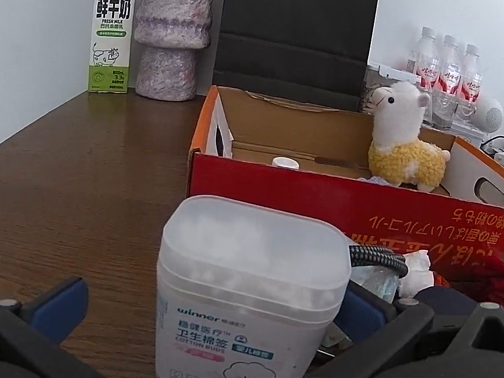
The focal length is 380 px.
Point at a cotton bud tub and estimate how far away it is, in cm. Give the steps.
Position in the image: (246, 293)
Opposite edges: (156, 286), (342, 302)
Size in the image = sqrt((342 - 156)^2 + (302 - 286)^2) = 187 px
True size: about 5.7 cm
Distance from the camera = focal length * true size / size in the image = 380 * 5.7 / 187 = 11.6 cm
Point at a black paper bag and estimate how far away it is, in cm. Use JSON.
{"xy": [299, 12], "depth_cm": 55.3}
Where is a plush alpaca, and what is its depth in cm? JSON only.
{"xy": [407, 145], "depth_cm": 38.0}
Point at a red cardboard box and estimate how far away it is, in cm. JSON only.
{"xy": [362, 220], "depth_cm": 22.7}
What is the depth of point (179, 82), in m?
0.626
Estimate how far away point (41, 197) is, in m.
0.290
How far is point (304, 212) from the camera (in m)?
0.230
